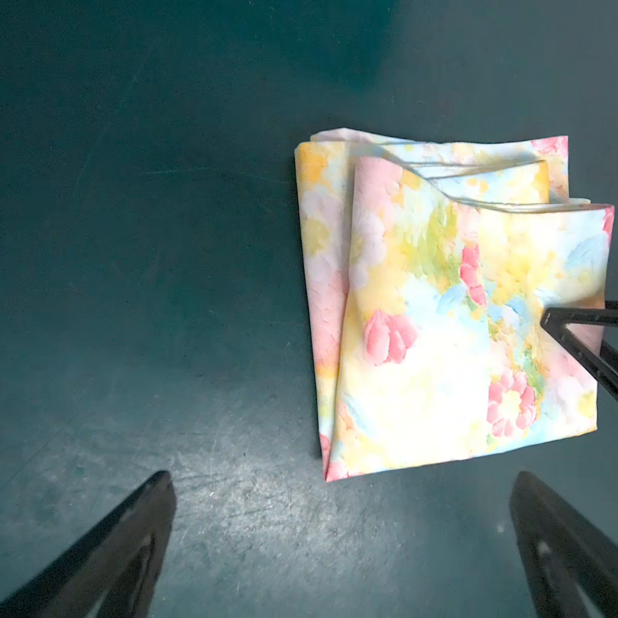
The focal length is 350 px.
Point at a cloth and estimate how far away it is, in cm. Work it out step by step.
Location: (447, 269)
Endpoints: (450, 144), (477, 454)
Size in pixels = √((477 − 450)² + (454 − 144)²) = 311 px
True size ≈ 19.5 cm
Depth = focal length × true size ÷ size in pixels = 350 × 19.5 ÷ 311 = 21.9 cm
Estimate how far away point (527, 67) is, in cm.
27.8
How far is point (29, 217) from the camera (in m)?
0.161
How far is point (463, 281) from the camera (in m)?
0.219
